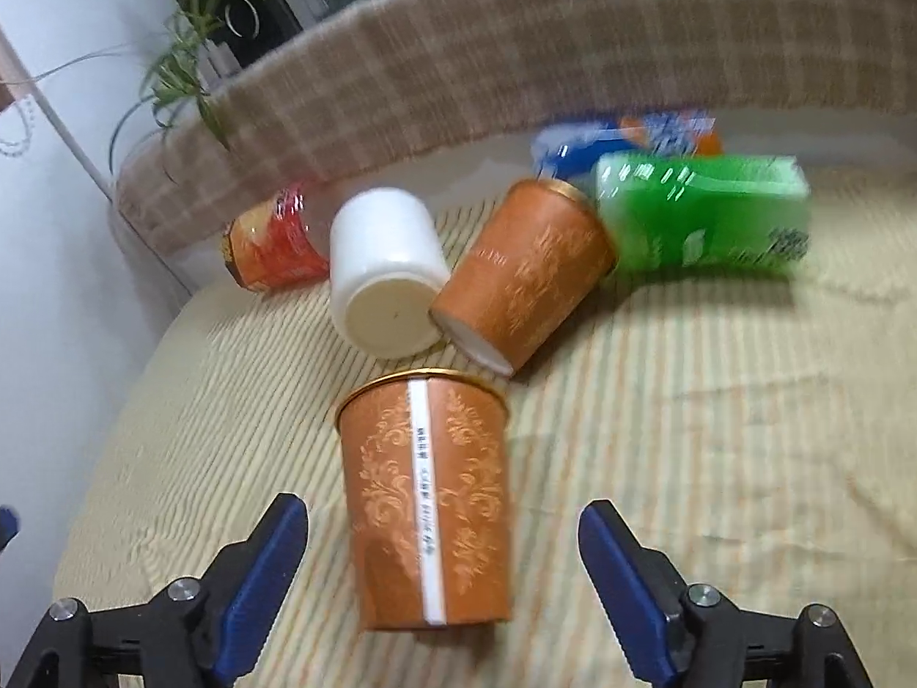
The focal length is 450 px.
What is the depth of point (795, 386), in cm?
15.6
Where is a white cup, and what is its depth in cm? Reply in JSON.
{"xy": [388, 274], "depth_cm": 22.4}
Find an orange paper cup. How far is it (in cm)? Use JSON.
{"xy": [428, 502], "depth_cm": 13.7}
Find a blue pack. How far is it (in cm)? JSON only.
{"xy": [626, 138], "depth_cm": 23.1}
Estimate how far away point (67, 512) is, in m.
0.390
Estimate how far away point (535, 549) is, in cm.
16.8
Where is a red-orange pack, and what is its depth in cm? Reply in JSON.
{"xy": [274, 245], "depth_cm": 34.7}
